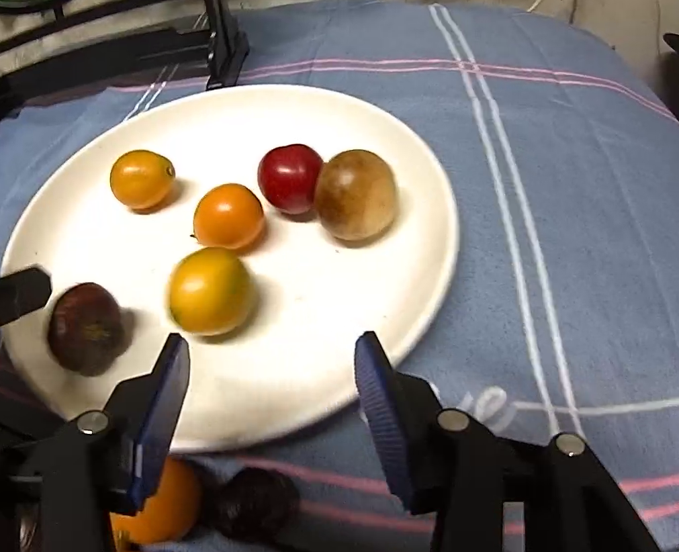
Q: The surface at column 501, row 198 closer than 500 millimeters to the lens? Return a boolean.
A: true
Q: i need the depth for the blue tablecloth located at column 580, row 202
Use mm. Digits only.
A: 218
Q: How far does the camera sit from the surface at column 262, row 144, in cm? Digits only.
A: 26.5
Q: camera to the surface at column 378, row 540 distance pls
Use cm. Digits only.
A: 13.3
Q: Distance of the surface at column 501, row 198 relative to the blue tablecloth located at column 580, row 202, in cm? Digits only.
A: 5.3
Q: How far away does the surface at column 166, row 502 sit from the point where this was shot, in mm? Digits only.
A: 118
